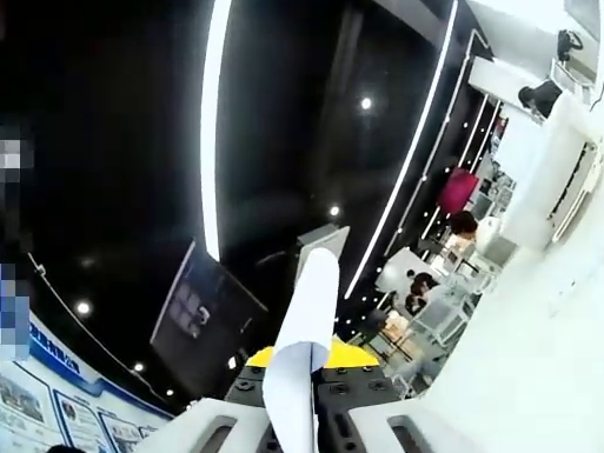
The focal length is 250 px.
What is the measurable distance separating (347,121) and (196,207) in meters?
1.97

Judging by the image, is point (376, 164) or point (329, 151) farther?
point (376, 164)

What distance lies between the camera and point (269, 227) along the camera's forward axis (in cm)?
297.2

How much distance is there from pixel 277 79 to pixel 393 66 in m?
1.74

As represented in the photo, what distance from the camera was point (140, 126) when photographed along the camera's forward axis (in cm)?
152.3

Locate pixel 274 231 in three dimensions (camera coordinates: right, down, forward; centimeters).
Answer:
(-33.5, 5.8, 306.1)

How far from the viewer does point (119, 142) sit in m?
1.47

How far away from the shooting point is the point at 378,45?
2.31 meters

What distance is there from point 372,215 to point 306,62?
2853mm

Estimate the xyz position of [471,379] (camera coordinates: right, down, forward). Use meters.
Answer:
(0.342, 0.312, 0.344)

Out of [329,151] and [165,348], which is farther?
[329,151]

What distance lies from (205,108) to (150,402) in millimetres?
4589

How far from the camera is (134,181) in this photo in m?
1.73

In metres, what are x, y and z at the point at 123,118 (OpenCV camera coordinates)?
(-1.360, -0.820, 1.384)

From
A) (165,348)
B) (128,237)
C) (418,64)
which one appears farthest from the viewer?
(418,64)

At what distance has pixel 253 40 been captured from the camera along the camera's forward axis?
5.423ft

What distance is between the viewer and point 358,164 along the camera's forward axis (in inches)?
129.18

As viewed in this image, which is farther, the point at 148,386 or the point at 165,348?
the point at 148,386

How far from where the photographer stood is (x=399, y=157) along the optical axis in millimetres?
3746

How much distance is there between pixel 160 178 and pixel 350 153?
2.26 m

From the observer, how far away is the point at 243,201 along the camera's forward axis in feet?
8.38

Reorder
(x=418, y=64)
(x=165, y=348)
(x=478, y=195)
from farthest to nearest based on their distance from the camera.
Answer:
(x=418, y=64) > (x=478, y=195) > (x=165, y=348)

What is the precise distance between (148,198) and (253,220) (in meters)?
1.21
